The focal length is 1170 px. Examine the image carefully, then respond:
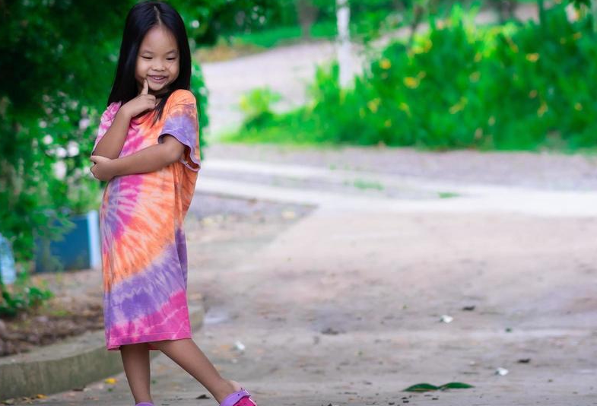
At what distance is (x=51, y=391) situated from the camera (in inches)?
237

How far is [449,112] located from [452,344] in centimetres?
1320

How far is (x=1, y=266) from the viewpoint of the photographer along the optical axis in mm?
9011

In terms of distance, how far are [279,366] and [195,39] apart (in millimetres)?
4721

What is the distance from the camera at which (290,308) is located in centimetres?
867

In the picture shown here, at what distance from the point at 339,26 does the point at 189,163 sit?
19022 millimetres

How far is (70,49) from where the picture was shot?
22.9 ft

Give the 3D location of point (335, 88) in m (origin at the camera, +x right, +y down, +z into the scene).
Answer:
(0.69, -2.16, 22.07)

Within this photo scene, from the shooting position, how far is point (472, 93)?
65.2ft

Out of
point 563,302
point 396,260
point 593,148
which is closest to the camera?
point 563,302

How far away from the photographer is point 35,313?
7846 millimetres

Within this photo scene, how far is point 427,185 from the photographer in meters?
15.3

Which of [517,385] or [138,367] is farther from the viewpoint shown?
[517,385]

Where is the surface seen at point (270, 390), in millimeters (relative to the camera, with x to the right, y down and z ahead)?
(-140, 927, 5855)

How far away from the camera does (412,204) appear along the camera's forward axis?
1314cm

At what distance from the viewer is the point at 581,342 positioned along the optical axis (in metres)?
7.18

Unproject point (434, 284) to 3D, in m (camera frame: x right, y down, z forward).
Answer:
(1.05, 0.63, 9.08)

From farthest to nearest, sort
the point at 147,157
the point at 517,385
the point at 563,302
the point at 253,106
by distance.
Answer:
the point at 253,106 → the point at 563,302 → the point at 517,385 → the point at 147,157

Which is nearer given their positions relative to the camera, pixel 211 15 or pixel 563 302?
pixel 563 302

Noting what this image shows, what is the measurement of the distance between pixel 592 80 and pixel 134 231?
52.8ft

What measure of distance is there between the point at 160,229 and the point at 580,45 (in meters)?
16.4

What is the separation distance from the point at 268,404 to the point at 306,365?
1938 millimetres
